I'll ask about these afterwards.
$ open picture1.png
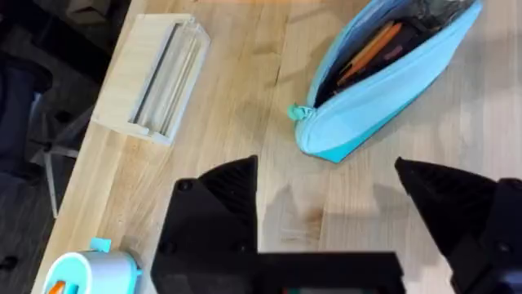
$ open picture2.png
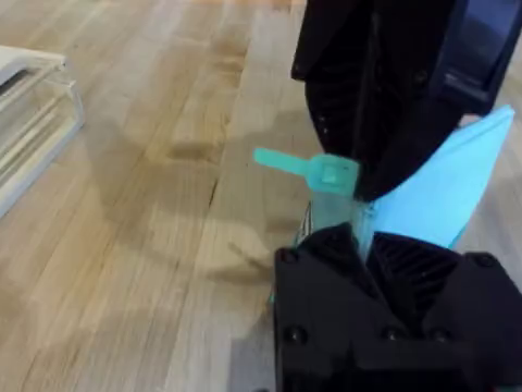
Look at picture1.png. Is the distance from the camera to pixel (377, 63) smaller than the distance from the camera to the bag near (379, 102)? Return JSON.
{"estimate": false}

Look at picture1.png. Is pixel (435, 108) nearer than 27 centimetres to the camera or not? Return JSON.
{"estimate": false}

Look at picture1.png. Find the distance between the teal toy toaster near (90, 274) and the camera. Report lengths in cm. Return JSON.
{"estimate_cm": 35.1}

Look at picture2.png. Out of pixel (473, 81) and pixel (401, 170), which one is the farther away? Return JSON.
{"estimate": "pixel (401, 170)"}

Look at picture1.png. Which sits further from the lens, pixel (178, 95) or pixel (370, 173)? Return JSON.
{"estimate": "pixel (178, 95)"}

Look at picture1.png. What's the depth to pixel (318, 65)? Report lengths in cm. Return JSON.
{"estimate_cm": 41.3}

